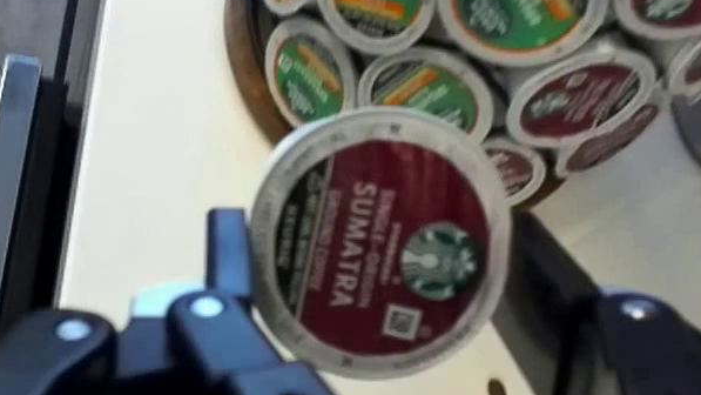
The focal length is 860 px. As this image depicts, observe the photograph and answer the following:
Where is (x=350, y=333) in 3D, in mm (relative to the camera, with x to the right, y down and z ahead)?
(0, 25, 163)

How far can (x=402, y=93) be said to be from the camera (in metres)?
0.324

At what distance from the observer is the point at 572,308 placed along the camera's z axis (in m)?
0.138

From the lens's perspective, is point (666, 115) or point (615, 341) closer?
point (615, 341)

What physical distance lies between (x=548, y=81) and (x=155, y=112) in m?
0.172

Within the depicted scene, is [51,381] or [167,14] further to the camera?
[167,14]

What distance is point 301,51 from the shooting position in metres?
0.351

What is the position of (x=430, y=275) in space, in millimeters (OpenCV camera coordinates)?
(14, 14, 162)

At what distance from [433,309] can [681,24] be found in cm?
15.4

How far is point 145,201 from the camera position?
1.177ft

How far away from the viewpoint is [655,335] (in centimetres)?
12.7

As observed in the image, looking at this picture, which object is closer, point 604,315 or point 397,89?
point 604,315

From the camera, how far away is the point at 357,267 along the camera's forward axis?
0.525 feet

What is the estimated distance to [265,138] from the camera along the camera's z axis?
39.6 cm

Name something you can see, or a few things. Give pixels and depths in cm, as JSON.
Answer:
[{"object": "Sumatra pod", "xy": [386, 242], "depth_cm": 16.0}]

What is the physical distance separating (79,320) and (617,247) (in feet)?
1.216

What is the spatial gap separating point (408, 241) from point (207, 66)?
10.33 inches

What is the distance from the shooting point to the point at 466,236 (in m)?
0.161
